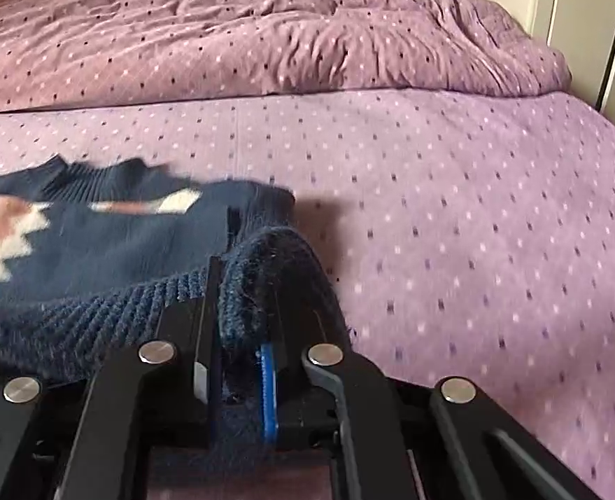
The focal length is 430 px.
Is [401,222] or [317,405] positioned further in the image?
[401,222]

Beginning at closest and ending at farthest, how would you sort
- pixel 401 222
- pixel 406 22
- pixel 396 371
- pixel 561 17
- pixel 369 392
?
pixel 369 392, pixel 396 371, pixel 401 222, pixel 406 22, pixel 561 17

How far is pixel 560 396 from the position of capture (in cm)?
33.8

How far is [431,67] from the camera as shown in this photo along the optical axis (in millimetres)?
730

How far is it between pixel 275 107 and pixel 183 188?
27.3 centimetres

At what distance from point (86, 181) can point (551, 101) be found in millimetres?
900

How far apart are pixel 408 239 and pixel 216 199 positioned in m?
0.214

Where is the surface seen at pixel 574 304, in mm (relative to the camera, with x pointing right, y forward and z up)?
(295, 411, -74)

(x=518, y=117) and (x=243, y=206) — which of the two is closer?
(x=243, y=206)

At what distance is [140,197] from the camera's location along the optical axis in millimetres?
472

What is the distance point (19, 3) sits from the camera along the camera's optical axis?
636 millimetres

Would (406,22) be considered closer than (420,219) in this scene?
No

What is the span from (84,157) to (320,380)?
0.585 m

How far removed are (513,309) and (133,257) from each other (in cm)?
38.0

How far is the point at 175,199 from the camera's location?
449 millimetres

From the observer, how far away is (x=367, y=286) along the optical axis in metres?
0.429

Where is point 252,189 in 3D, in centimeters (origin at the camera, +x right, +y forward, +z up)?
(-5.6, 43.8, 6.2)

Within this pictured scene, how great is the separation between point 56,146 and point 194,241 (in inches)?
13.67

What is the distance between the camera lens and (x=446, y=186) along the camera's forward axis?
549mm

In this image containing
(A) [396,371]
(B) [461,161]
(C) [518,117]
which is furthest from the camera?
(C) [518,117]

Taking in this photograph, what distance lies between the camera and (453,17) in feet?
2.768

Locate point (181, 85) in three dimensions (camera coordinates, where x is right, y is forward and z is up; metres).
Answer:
(-0.208, 0.665, 0.272)

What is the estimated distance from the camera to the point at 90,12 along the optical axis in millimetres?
673
